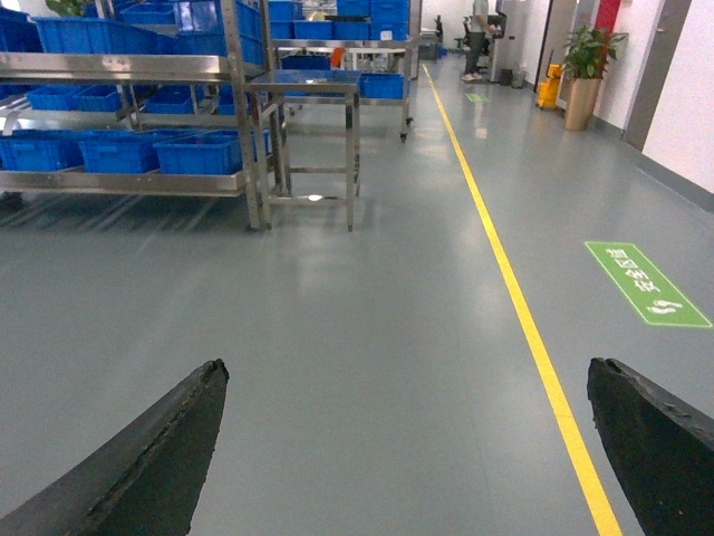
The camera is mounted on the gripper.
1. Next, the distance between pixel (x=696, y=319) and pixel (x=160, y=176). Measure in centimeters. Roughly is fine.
255 centimeters
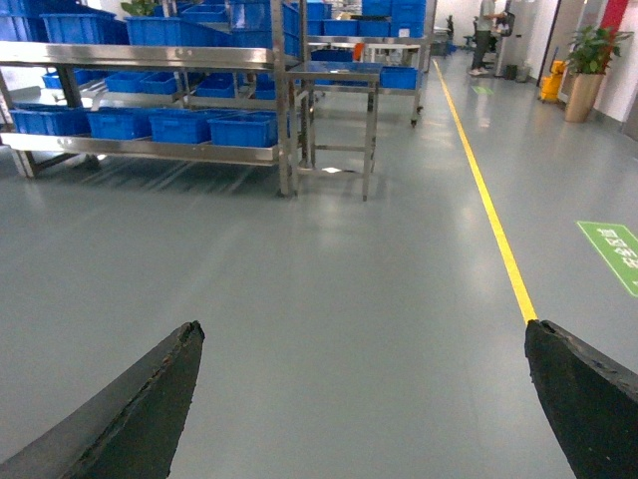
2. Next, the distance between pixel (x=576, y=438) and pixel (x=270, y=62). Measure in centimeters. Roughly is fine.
239 centimeters
